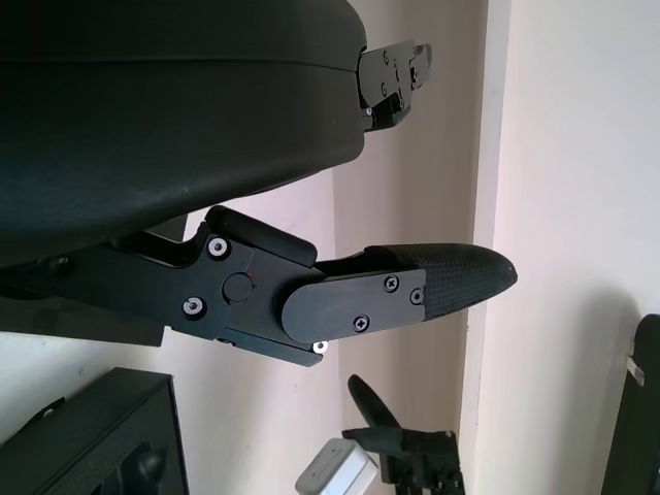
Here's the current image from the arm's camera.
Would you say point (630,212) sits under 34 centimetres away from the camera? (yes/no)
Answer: no
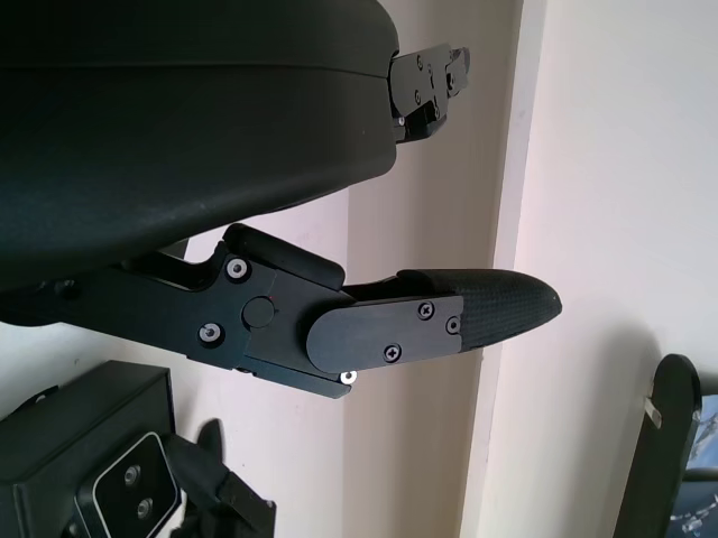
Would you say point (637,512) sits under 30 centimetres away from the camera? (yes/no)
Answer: no
